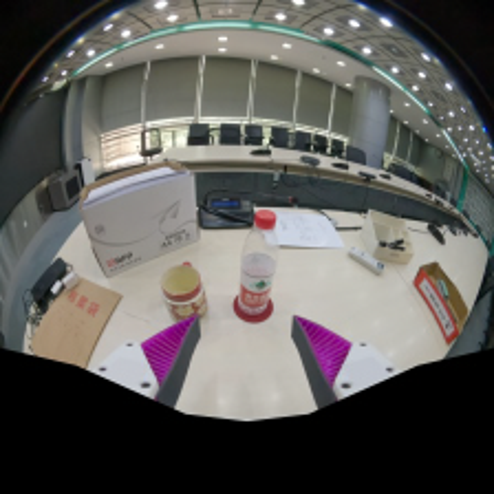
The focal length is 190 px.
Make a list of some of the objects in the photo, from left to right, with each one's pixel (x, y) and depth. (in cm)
- white cardboard box: [148, 212], 42.6 cm
- ceramic mug: [184, 296], 32.0 cm
- black office chair: [199, 133], 377.7 cm
- black desk phone: [221, 212], 66.6 cm
- black office chair: [230, 133], 390.7 cm
- black office chair: [252, 133], 419.8 cm
- clear plastic bottle: [254, 303], 36.4 cm
- red round coaster: [267, 312], 40.8 cm
- black office chair: [278, 137], 408.2 cm
- white paper sheet: [292, 228], 68.2 cm
- black office chair: [303, 140], 438.2 cm
- black office chair: [320, 142], 494.0 cm
- black office chair: [336, 146], 496.1 cm
- black office chair: [356, 155], 279.6 cm
- beige box: [376, 228], 61.4 cm

